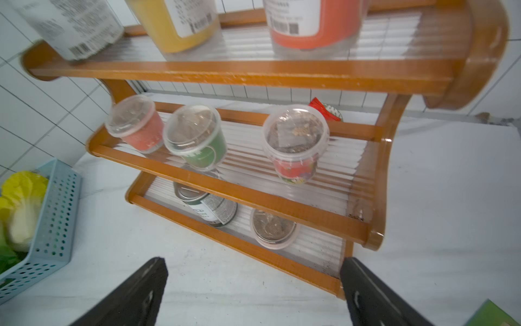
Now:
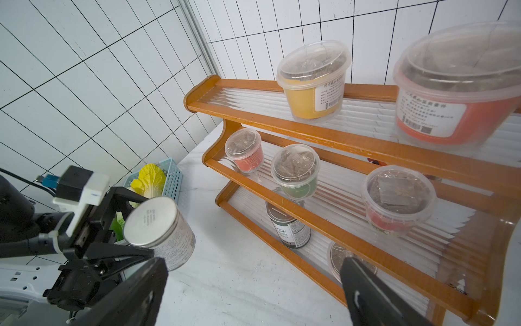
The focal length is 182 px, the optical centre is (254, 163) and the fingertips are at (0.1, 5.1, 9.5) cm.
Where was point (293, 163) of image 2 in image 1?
[189, 126]
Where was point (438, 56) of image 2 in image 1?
out of view
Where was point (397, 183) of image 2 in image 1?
[294, 124]
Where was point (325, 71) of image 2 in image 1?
out of view
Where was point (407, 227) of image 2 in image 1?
[308, 167]
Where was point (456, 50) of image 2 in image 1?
out of view
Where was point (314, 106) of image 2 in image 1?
[174, 28]
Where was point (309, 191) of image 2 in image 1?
[216, 157]
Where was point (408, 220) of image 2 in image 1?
[305, 158]
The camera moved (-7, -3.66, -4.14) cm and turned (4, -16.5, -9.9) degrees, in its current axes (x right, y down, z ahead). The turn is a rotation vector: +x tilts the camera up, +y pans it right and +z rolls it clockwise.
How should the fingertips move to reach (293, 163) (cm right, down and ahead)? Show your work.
Match in image 1: (189, 126)
Lens distortion: small
With the camera's turn undone = (189, 126) rotated by (-4, 16.5, 9.9) degrees = (250, 135)
Disparity in x = 250 - 293 = -43 px
Pixels from centre = 250 - 254 = -4 px
Depth = (focal length × move right - pixels from centre × move ahead) / disparity = (182 × (-7) - (-4) × (-4.14)) / (-43) = (-1274 - 16.56) / (-43) = -1290.56 / (-43) = 30.0 cm
Right of the camera = (x - centre x) × depth / focal length = (293 - 254) × 30.0 / 182 = 6.4 cm
Down from the camera = (y - centre y) × depth / focal length = (163 - 163) × 30.0 / 182 = 0.0 cm
Offset = (right, down, depth) - fingertips = (6.4, 0.0, 30.0) - (0.1, 5.1, 9.5) = (6.3, -5.1, 20.5) cm
Would the fingertips close on that exact spot? no
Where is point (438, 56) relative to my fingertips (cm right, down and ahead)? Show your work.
Match in image 1: out of view, so can't triangulate
Estimated depth ≈ 13.0 cm
Right of the camera ≈ 13.2 cm
Down from the camera ≈ -7.1 cm
Offset = (right, down, depth) - fingertips = (13.2, -7.1, 13.0) - (0.1, 5.1, 9.5) = (13.1, -12.2, 3.5) cm
Would the fingertips close on that exact spot? no
